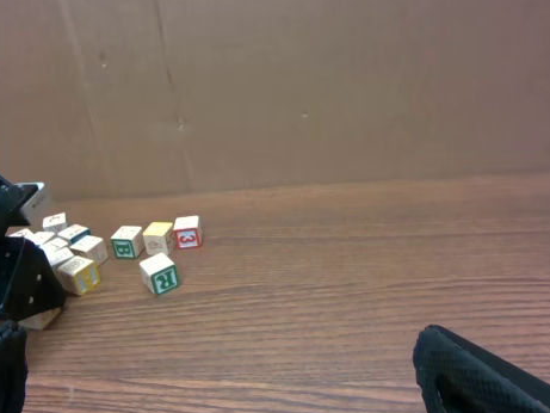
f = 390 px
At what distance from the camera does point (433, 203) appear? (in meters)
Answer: ~0.545 meters.
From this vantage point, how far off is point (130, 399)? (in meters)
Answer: ~0.293 meters.
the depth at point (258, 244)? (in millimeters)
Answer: ~484 millimeters.
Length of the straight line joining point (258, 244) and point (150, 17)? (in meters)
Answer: ~0.352 meters.
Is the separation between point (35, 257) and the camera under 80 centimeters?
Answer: Yes.
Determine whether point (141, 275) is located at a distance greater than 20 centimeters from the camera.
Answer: Yes.
